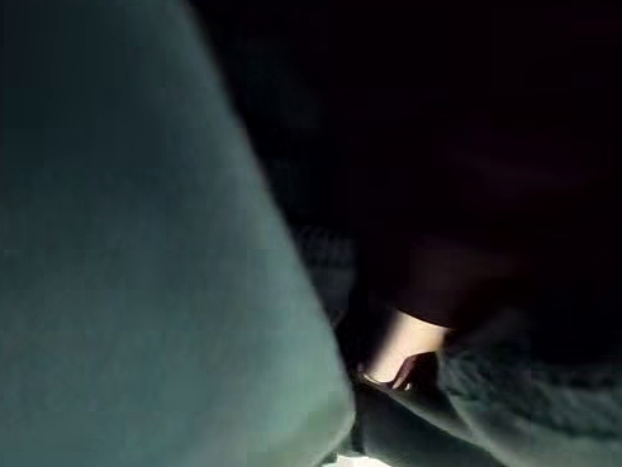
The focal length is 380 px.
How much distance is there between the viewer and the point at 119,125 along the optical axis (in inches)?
2.94

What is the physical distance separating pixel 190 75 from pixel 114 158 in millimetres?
23

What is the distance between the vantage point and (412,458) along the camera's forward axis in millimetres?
116

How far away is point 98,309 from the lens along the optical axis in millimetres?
73

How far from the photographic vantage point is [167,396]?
0.273 ft

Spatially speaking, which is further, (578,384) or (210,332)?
(210,332)

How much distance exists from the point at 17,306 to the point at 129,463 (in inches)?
1.58

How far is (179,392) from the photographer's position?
0.277 ft

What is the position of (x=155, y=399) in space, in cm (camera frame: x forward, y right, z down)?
(8.1, -3.2, 3.4)

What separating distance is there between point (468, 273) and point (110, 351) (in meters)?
0.07

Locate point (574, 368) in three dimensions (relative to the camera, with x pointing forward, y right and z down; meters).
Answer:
(0.067, 0.048, 0.025)

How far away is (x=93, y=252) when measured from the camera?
0.238ft

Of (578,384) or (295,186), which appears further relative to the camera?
(295,186)

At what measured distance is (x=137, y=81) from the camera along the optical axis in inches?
2.97

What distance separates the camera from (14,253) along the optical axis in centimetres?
6.6

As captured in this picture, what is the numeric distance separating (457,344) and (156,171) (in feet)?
0.25

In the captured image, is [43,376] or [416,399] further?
[416,399]

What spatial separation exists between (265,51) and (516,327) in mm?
83

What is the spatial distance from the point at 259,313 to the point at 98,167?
46 millimetres

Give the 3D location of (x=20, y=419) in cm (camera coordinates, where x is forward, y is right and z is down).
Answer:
(6.7, -4.8, 3.1)

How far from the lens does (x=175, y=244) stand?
8.1 centimetres
